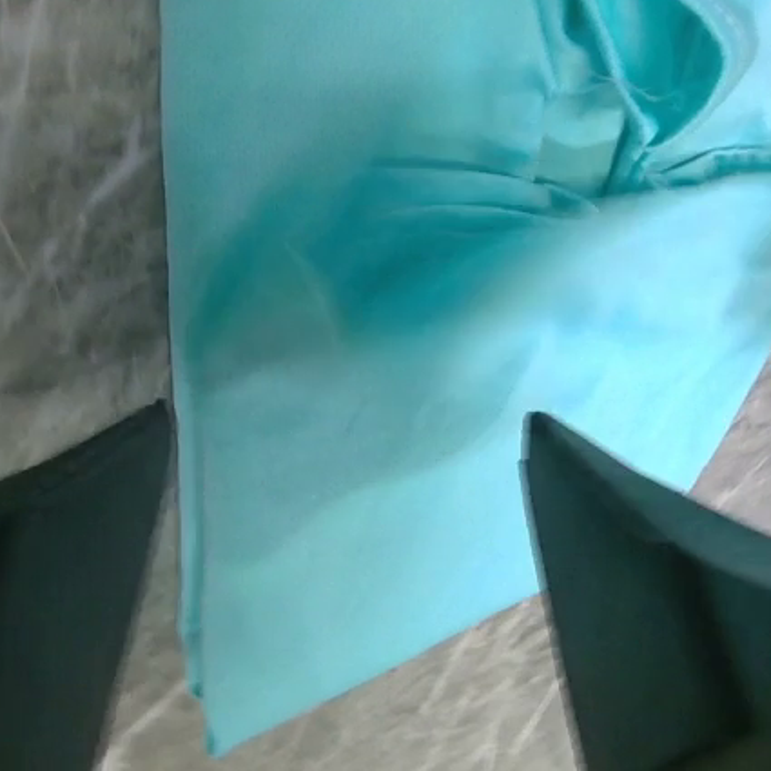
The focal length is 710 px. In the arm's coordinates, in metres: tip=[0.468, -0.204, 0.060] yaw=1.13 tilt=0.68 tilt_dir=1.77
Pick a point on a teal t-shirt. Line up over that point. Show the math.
Teal t-shirt: at (414, 263)
Spot straight below the gripper: (273, 353)
Offset right in the picture ≈ 0.041 m
Offset up in the picture ≈ 0.016 m
Picture right, in the arm's axes = (cos(yaw), sin(yaw)) = (cos(1.13), sin(1.13)) = (0.427, 0.904)
Picture up, in the arm's axes = (-sin(yaw), cos(yaw)) = (-0.904, 0.427)
Move = offset right · picture right + offset up · picture up = 0.041 · (0.427, 0.904) + 0.016 · (-0.904, 0.427) = (0.003, 0.044) m
New position = tip + move = (0.468, -0.204) + (0.003, 0.044) = (0.471, -0.160) m
Length of the move = √(0.003² + 0.044²) = 0.044 m
Lined up before moving (within 0.02 m)? 0.044 ≥ 0.02, so no
